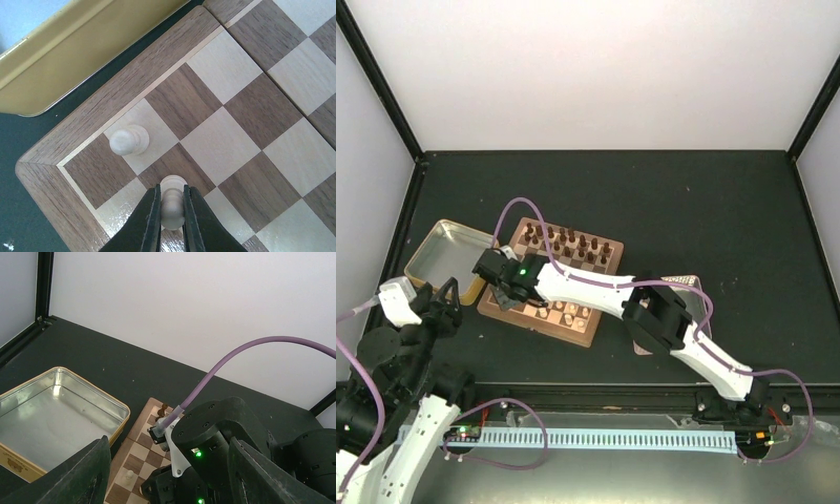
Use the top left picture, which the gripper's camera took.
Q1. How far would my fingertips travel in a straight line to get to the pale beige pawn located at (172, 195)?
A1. 0.4 inches

